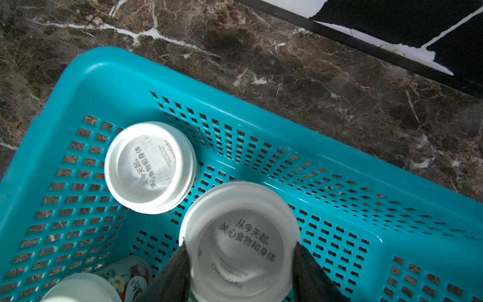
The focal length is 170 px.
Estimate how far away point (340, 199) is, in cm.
16.1
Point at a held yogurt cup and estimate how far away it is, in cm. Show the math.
Pixel: (235, 209)
Opposite edges: (179, 241), (298, 241)
Size in the image = 298 − 179 = 119 px
Physical size ≈ 6.6 cm
Depth = focal length × physical size ÷ size in the image = 170 × 6.6 ÷ 119 = 9.4 cm
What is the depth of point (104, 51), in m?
0.118
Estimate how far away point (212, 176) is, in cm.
20.8
